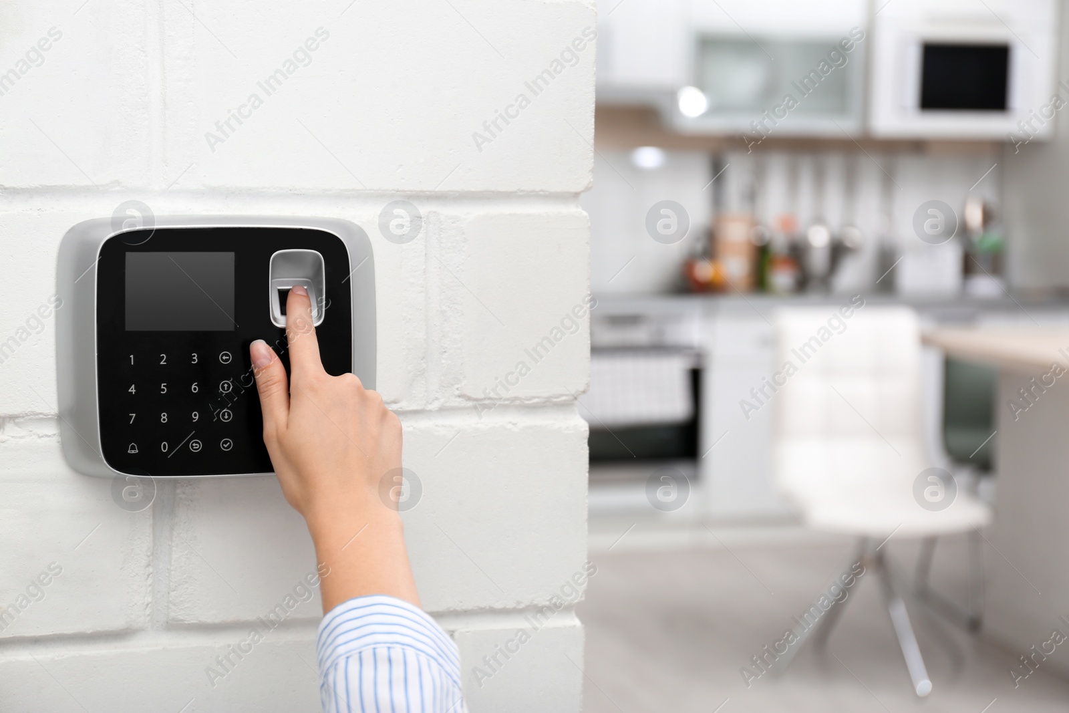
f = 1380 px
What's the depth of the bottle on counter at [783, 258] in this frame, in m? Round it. 4.7
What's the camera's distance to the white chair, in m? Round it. 3.4
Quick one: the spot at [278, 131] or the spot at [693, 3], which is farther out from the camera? spot at [693, 3]
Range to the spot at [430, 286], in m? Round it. 1.4
